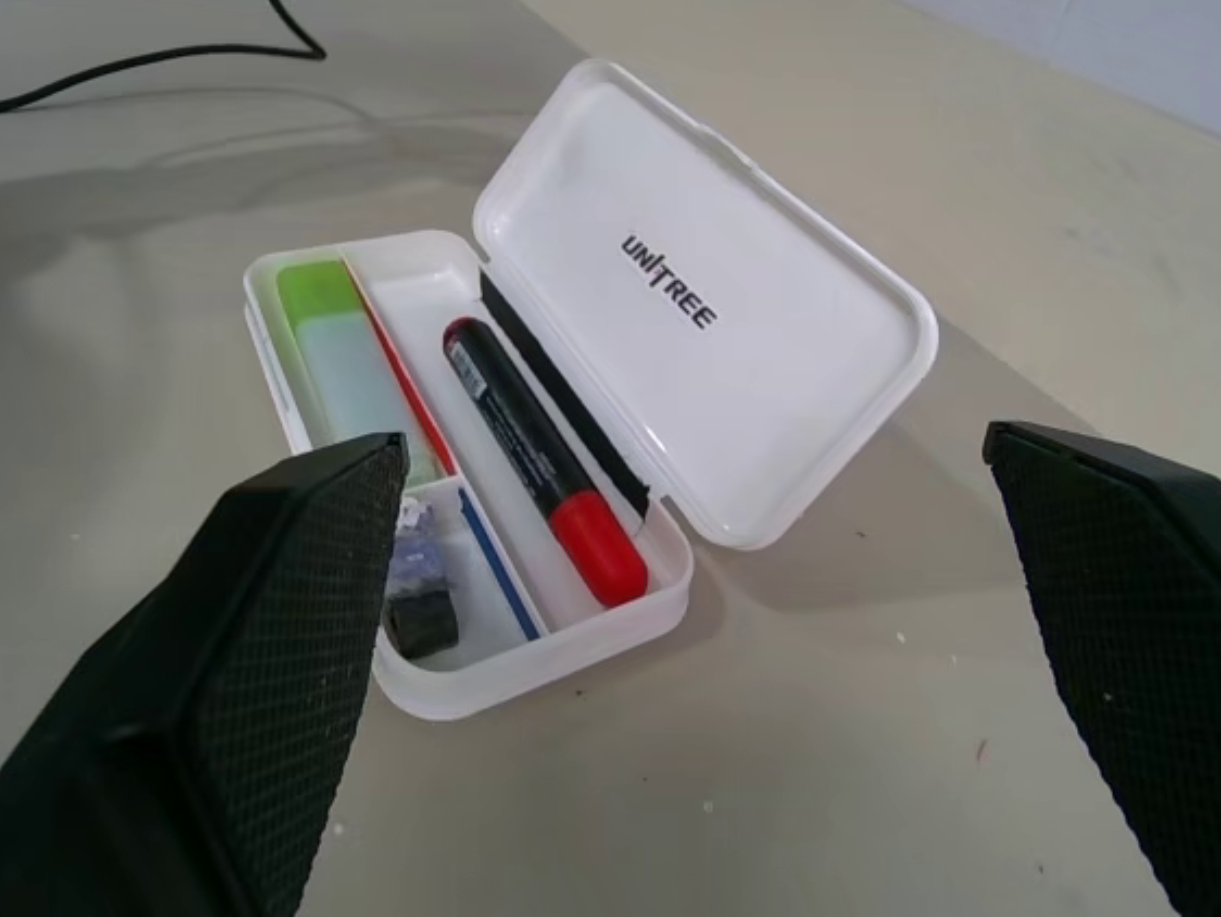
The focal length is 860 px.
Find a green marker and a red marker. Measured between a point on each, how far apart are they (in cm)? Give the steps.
Green marker: at (361, 396), depth ≈ 28.8 cm
Red marker: at (578, 513), depth ≈ 25.1 cm
Difference across the image ≈ 8.3 cm
Depth difference = 28.8 − 25.1 = 3.7 cm
Distance = √(difference across the image² + depth difference²) = √(8.3² + 3.7²) = 9.1 cm
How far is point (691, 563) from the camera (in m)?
0.243
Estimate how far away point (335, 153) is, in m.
0.448
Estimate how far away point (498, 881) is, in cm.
18.6
